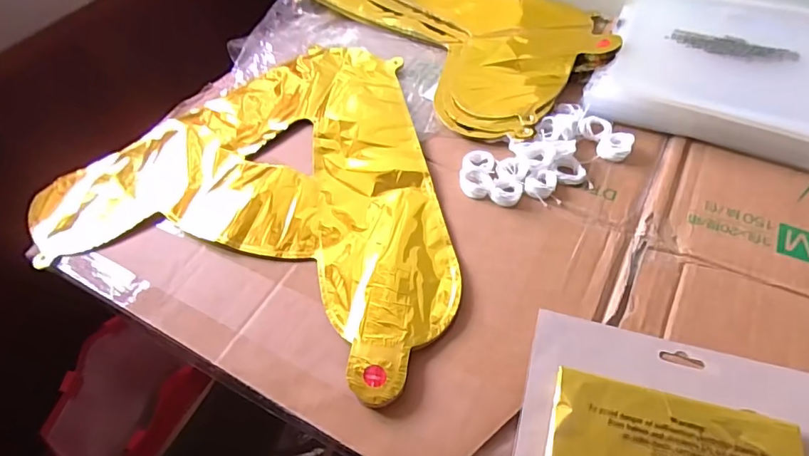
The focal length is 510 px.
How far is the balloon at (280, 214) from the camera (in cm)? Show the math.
Edges: (27, 225), (447, 225)
Actual size ≈ 40.0 cm
Size in the image = 447 - 27 = 420 px
Depth = focal length × actual size / size in the image = 510 × 40.0 / 420 = 48.6 cm
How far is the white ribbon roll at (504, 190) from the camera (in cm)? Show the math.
Edges: (489, 191), (523, 191)
Actual size ≈ 2.9 cm
Size in the image = 523 - 489 = 34 px
Depth = focal length × actual size / size in the image = 510 × 2.9 / 34 = 43.5 cm
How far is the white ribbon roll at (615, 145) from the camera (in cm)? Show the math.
Edges: (596, 147), (632, 147)
Actual size ≈ 3.4 cm
Size in the image = 632 - 596 = 36 px
Depth = focal length × actual size / size in the image = 510 × 3.4 / 36 = 48.2 cm
